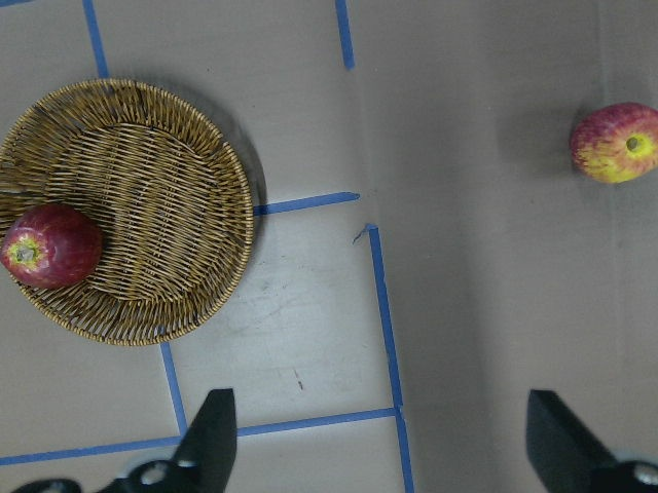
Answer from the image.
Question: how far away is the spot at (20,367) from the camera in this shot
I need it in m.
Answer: Somewhere near 0.510 meters.

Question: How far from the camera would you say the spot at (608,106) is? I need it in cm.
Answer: The camera is 45.7 centimeters from the spot at (608,106).

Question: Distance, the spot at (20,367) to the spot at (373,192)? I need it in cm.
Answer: Around 42.1 centimeters, point to point.

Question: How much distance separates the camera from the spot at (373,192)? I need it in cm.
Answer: 47.4 centimeters from the camera.

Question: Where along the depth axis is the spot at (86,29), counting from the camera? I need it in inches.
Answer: Estimated at 17.9 inches.

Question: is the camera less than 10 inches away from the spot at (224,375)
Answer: no

